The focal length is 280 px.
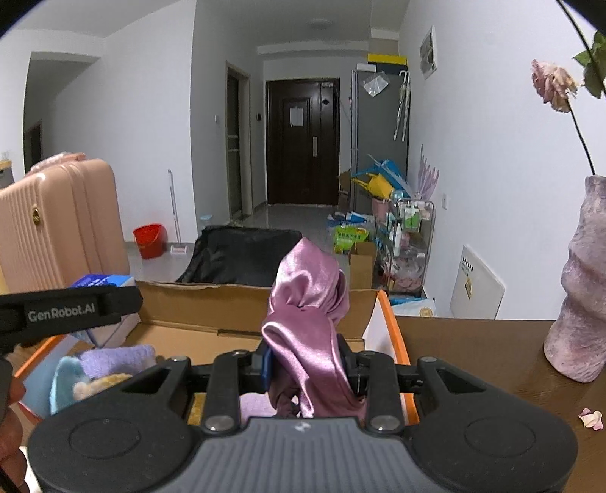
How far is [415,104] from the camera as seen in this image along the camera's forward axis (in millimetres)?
1985

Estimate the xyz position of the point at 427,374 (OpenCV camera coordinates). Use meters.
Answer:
(0.039, 0.032, 0.079)

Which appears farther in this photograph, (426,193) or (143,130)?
(143,130)

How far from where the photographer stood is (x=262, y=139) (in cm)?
415.1

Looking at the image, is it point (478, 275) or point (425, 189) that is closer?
point (478, 275)

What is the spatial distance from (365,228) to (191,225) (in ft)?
5.491

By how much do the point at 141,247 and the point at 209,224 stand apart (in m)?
0.772

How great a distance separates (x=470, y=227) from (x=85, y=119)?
3840mm

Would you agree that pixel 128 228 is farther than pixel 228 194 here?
No

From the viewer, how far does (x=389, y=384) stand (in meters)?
0.076

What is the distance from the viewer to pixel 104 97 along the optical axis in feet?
6.780

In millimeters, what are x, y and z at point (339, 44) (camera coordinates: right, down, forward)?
(524, -3409, 3146)

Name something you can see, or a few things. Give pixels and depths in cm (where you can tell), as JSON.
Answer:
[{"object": "bunched pink satin cloth", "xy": [308, 303], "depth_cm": 14.4}, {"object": "mottled purple vase", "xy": [579, 295]}, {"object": "petal", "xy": [591, 418]}]

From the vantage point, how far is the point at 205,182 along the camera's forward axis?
2688 mm

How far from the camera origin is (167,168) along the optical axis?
7.794 feet

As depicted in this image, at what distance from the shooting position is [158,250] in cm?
265.5

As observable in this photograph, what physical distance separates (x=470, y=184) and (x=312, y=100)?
3.681 m

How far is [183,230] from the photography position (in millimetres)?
2641
